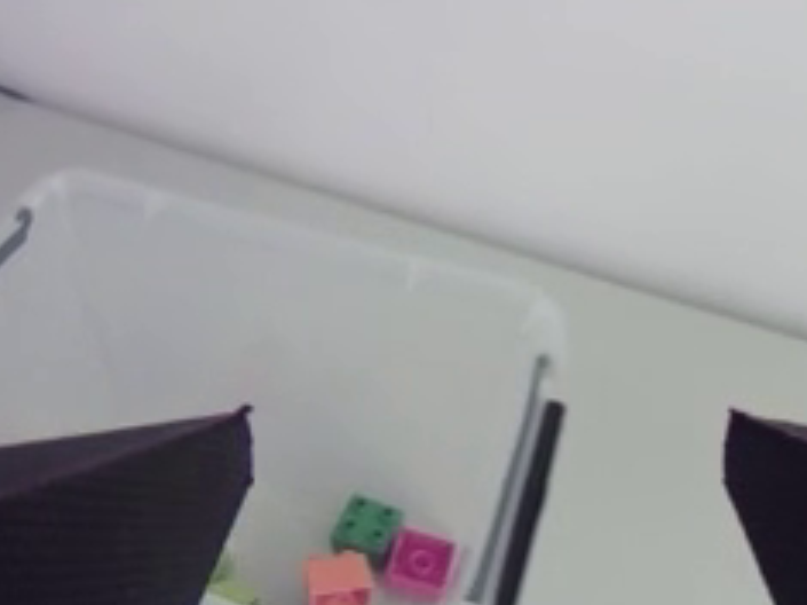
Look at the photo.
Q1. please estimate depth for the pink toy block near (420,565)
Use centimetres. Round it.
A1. Close to 39 centimeters.

